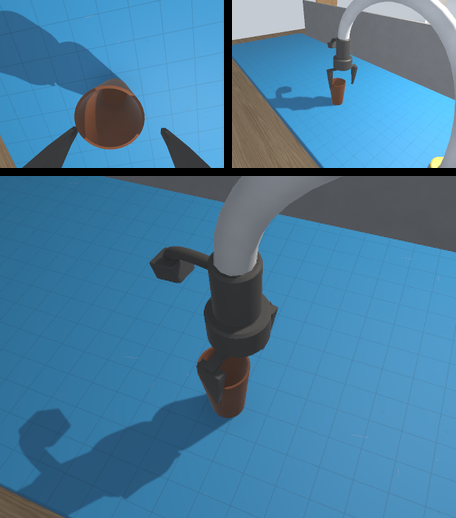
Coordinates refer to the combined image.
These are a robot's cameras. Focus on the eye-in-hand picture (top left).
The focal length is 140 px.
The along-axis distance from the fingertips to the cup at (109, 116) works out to 4.9 cm.
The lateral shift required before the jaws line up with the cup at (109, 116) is 1.6 cm left.
